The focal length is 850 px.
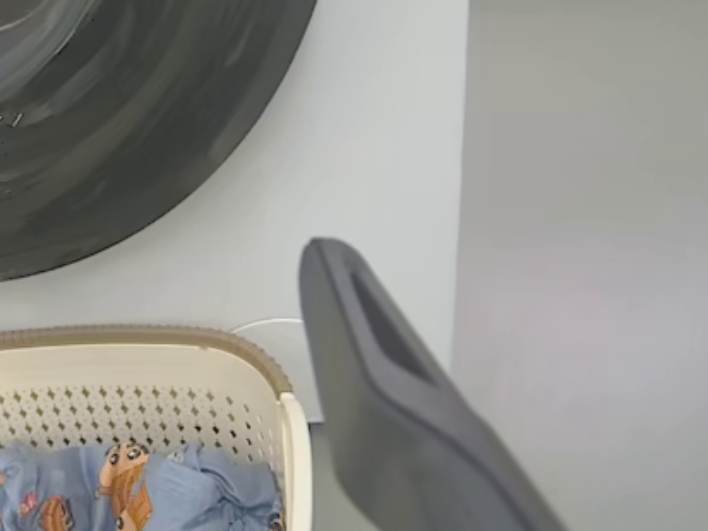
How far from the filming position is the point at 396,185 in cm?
50.0

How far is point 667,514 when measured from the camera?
62.9cm

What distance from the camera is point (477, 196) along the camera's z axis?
87.7 centimetres

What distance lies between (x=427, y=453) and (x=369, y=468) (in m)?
0.011

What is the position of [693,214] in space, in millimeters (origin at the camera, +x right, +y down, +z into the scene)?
(287, -48, 849)

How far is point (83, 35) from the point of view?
402 mm

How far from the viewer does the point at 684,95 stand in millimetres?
987

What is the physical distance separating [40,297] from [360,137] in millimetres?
232

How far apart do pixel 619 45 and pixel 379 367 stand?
3.474ft

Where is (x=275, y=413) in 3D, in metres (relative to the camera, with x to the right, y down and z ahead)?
(-0.050, 0.091, 0.535)

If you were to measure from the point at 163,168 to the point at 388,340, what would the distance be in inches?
13.44

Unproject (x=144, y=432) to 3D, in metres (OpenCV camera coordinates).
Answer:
(-0.147, 0.120, 0.596)

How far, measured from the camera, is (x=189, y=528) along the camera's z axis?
0.496 m

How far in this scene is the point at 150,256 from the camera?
51.6cm

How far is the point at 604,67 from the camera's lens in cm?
104.0

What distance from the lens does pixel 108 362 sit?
0.557m
